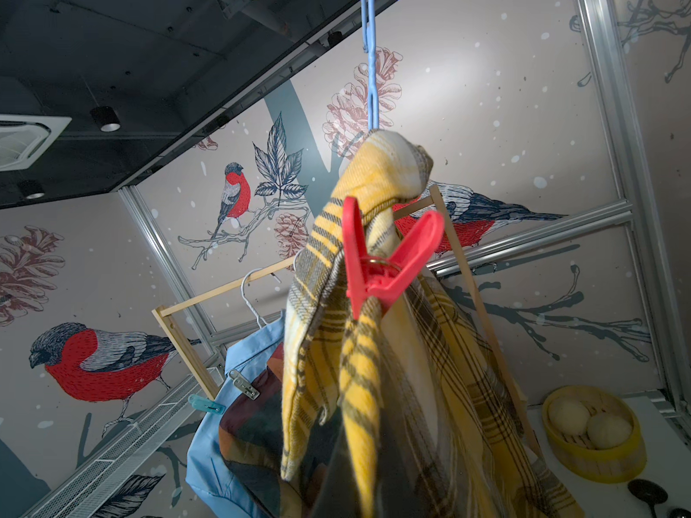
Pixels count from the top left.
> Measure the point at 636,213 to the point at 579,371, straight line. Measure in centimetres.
38.9 centimetres
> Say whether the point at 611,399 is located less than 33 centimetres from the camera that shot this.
no
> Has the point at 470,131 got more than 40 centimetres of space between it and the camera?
yes
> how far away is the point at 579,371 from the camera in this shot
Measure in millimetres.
698 millimetres
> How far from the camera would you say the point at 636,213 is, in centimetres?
52.3 centimetres
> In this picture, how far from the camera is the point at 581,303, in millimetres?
660 millimetres
